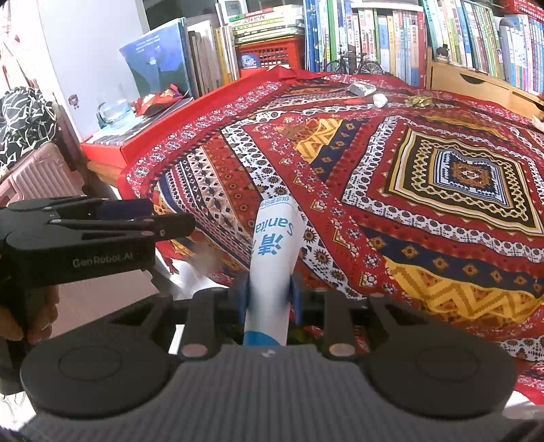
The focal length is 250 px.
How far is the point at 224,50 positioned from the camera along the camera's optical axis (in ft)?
2.127

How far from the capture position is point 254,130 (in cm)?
42.7

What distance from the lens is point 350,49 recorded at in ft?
1.913

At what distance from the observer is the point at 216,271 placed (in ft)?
1.340

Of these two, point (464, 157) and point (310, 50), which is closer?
point (464, 157)

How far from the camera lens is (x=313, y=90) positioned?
0.555 m

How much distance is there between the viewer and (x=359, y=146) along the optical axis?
33.6cm

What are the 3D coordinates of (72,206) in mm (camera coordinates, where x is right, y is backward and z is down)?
(-159, -159, -9)

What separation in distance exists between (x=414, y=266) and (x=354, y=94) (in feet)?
1.504

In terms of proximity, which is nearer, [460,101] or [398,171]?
[398,171]

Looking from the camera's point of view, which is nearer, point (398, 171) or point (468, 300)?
point (468, 300)

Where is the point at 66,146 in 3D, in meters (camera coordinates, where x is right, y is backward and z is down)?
(-0.555, -0.504, -0.194)

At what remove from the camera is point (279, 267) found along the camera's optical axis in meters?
0.133

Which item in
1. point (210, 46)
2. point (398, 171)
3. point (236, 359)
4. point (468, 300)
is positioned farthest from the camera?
point (210, 46)

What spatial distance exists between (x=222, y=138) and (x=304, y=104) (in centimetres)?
19.5

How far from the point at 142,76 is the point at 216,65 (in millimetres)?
218

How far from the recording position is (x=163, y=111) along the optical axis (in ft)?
1.609

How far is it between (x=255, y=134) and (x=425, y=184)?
0.902 ft

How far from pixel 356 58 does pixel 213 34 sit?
0.423 meters

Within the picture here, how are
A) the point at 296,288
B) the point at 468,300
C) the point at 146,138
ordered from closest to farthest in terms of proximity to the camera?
the point at 296,288
the point at 468,300
the point at 146,138

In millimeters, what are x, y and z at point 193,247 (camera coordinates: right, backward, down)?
(-116, -375, 47)

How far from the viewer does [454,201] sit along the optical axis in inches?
9.15

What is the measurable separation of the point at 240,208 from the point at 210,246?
10.2 cm
